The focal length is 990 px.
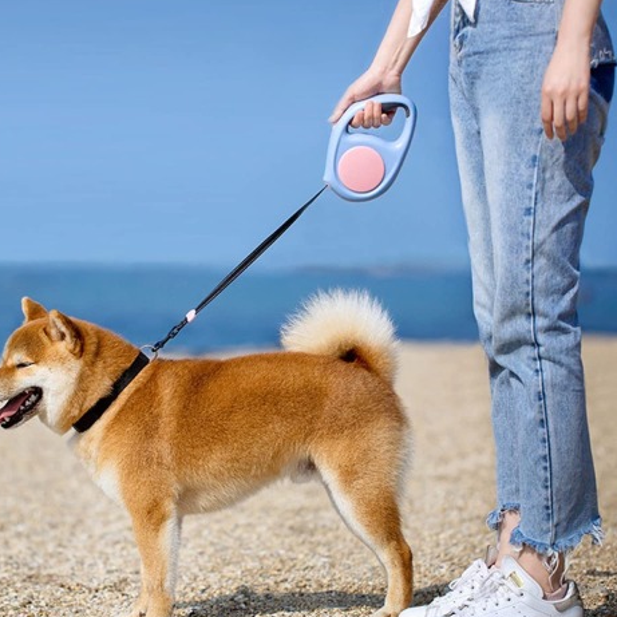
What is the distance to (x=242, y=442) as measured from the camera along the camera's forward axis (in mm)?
3395

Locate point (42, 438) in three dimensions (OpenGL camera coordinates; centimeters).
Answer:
(-241, -117, -896)

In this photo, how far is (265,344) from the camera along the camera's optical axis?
56.6 ft

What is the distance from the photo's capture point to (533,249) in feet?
8.42

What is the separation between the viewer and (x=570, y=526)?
270 centimetres

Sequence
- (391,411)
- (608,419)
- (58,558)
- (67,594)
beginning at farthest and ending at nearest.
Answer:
1. (608,419)
2. (58,558)
3. (67,594)
4. (391,411)

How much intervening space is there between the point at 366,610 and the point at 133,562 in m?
1.60

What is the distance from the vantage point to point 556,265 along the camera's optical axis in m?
2.57

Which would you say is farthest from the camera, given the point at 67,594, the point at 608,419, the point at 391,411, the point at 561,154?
the point at 608,419

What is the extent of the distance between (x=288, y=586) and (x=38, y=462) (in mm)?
4463

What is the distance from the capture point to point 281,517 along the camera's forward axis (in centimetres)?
575

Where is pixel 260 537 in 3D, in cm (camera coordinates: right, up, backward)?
(-25, -119, -516)

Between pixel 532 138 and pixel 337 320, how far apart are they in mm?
1182

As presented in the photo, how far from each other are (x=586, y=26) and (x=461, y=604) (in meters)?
1.59

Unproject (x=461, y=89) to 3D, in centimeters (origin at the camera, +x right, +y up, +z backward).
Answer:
(43, 62, -280)

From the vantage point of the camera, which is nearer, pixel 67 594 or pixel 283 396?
pixel 283 396

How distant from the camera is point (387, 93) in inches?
124

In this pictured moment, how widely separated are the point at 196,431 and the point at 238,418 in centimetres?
16

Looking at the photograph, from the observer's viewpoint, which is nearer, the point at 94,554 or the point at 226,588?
the point at 226,588

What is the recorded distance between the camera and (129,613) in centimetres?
353

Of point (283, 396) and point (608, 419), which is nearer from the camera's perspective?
point (283, 396)

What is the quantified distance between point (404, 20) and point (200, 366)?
4.58 feet

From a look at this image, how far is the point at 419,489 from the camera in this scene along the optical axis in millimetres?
6532
